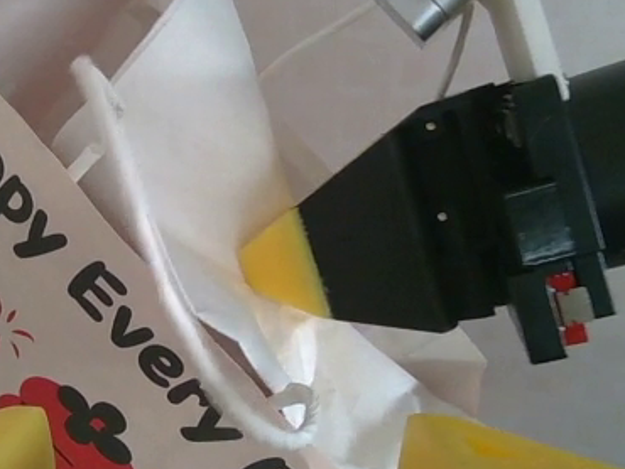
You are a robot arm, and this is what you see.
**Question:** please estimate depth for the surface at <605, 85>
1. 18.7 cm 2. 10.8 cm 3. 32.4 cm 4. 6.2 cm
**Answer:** 1

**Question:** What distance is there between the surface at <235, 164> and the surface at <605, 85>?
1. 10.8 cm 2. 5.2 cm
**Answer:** 1

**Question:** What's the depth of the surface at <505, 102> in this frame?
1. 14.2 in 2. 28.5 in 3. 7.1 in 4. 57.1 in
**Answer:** 3

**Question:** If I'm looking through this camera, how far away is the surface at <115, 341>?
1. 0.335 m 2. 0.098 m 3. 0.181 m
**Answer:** 3

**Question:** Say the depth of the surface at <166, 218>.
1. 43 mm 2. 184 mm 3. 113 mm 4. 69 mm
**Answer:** 2

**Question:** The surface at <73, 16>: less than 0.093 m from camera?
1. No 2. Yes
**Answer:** 1

